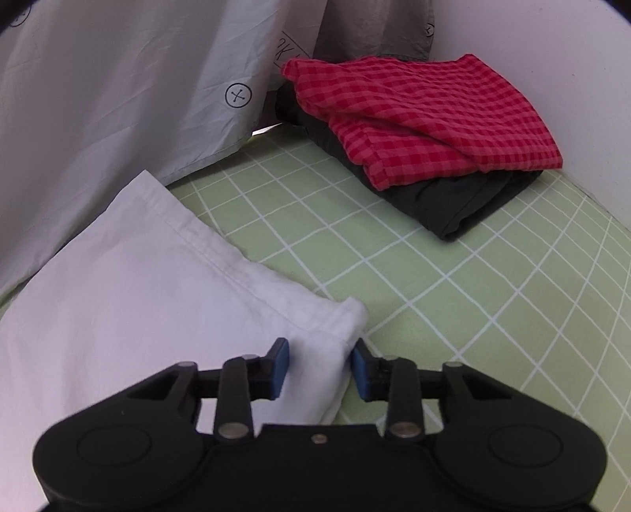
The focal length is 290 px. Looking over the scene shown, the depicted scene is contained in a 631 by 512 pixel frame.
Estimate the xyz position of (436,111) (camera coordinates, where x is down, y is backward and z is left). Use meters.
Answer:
(-0.142, -0.217, -0.101)

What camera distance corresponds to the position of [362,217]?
0.242 m

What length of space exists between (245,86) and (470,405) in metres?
0.291

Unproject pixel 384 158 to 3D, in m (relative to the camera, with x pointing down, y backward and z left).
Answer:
(-0.085, -0.206, -0.047)

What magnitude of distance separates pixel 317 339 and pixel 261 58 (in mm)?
251

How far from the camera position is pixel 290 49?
0.271 m

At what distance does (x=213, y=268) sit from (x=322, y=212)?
0.103 meters

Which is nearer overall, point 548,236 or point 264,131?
point 548,236

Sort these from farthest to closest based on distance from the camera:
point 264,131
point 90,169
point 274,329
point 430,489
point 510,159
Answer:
1. point 264,131
2. point 90,169
3. point 510,159
4. point 274,329
5. point 430,489

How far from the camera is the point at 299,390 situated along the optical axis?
0.422 feet

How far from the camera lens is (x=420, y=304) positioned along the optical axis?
0.606 ft

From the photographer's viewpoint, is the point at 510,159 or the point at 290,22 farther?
the point at 290,22

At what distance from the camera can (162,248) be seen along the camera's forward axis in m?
0.223

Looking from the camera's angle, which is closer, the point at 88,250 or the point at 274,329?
the point at 274,329

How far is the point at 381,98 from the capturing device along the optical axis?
0.695 feet

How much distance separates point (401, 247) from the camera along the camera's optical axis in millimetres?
218

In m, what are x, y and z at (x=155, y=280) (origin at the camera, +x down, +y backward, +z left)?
(0.007, -0.204, 0.131)

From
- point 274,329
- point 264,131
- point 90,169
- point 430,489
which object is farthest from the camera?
point 264,131

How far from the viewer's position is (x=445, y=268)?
201 mm

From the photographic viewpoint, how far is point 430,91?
233 millimetres

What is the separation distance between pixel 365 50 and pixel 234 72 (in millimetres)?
204

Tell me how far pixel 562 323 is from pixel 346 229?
18.9 centimetres

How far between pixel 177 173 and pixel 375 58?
0.253 m
